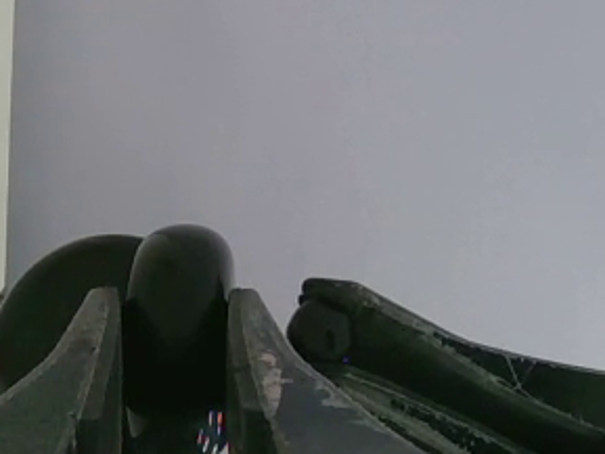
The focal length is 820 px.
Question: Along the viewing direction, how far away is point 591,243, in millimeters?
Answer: About 792 millimeters.

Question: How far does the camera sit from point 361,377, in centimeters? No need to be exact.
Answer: About 18 centimeters.

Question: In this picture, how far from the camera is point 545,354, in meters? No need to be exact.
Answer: About 0.82 meters.

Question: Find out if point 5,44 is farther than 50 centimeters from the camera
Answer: Yes.

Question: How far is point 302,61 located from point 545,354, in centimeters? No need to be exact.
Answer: About 37 centimeters.

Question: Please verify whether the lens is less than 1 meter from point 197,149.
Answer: Yes.

